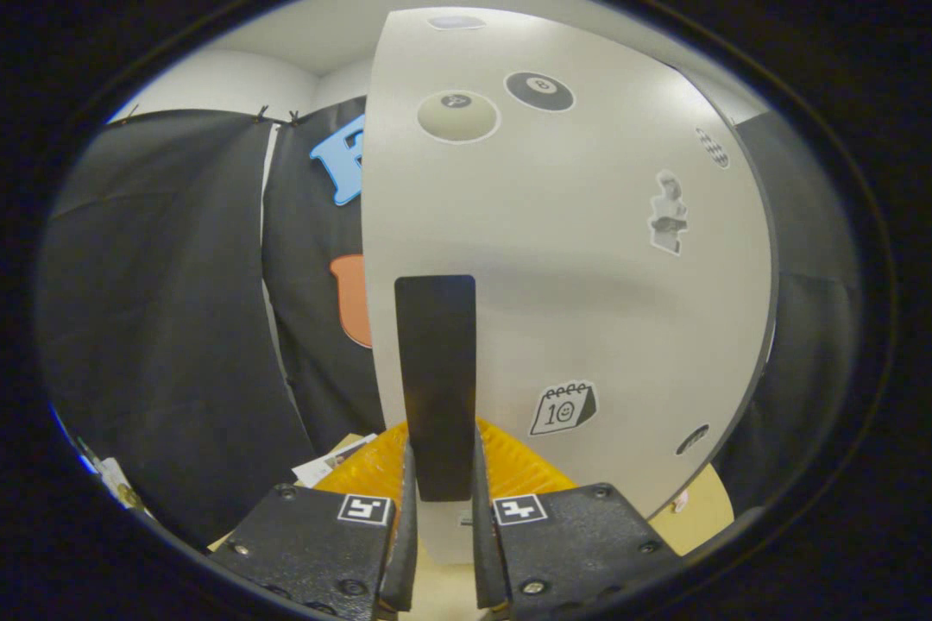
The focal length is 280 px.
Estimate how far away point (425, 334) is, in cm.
11.8
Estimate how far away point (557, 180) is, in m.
0.142
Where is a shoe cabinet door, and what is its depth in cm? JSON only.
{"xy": [572, 285], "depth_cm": 15.4}
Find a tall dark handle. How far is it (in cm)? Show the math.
Position in the image: (436, 384)
Opposite edges: (403, 389), (475, 388)
Apparent size = sqrt((475 - 403)**2 + (389 - 388)**2) = 72 px
Real size ~ 3.3 cm
Distance from the camera = focal length * real size / apparent size = 280 * 3.3 / 72 = 12.8 cm
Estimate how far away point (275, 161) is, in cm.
80.2
